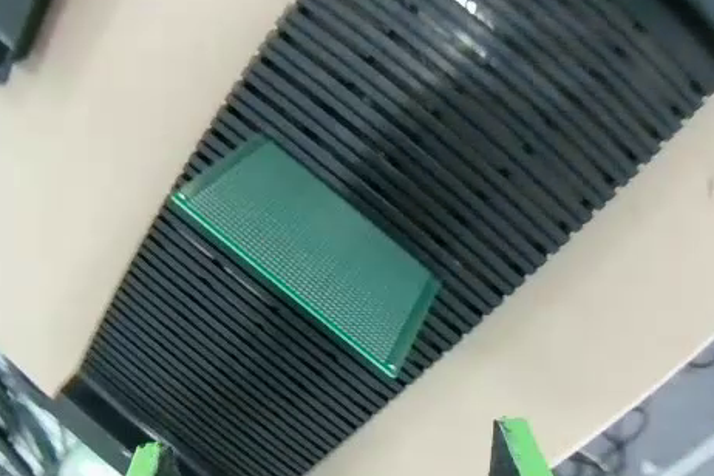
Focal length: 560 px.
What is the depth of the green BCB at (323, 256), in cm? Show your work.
Real span ≈ 12.2 cm
Opposite edges: (212, 165), (416, 332)
Apparent span = sqrt((416 - 212)^2 + (332 - 165)^2) = 264 px
Depth = focal length * real span / apparent span = 560 * 12.2 / 264 = 25.9 cm
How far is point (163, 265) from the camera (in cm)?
32.4
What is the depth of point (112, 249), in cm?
35.6
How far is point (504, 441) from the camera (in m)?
0.127
